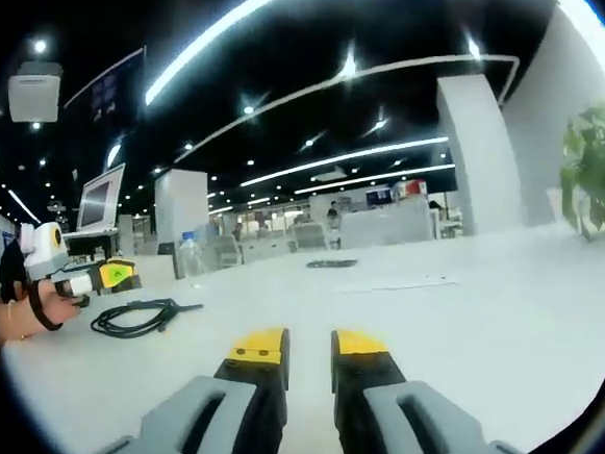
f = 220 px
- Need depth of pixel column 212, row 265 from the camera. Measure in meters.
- ~3.50 m
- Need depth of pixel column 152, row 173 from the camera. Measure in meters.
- ~4.22 m
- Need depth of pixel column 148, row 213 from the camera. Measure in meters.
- ~4.37 m
